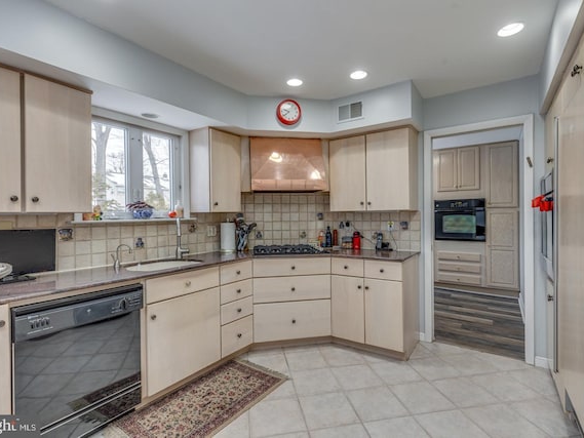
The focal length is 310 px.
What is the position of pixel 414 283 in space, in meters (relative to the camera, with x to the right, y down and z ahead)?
(1.20, 0.63, 3.01)

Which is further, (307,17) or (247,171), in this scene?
(247,171)

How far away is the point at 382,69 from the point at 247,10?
1203 mm

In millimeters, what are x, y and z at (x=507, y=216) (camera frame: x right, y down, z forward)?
(3250, -32, 4600)

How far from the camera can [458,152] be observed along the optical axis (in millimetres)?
4954

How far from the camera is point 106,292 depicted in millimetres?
1847

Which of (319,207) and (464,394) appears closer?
(464,394)

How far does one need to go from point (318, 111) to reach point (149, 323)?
7.87 ft

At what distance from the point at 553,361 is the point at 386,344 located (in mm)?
1156

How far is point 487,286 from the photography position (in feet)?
15.5

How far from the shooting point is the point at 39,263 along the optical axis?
2037 millimetres

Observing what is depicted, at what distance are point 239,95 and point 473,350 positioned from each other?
325cm

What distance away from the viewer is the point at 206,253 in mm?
3211

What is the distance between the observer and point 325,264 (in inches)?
119

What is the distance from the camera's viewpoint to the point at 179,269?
2.28m

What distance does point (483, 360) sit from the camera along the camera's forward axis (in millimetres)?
2668

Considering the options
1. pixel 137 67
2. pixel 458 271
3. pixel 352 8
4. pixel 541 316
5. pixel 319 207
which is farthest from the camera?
pixel 458 271

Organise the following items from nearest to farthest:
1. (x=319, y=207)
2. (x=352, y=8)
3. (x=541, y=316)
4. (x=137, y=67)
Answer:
(x=352, y=8) < (x=137, y=67) < (x=541, y=316) < (x=319, y=207)

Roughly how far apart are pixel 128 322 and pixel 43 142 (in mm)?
1183

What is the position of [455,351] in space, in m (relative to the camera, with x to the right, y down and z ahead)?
(1.52, 1.23, 2.86)

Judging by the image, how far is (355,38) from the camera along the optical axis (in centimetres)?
205

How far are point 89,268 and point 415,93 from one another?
304cm

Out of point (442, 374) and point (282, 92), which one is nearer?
point (442, 374)
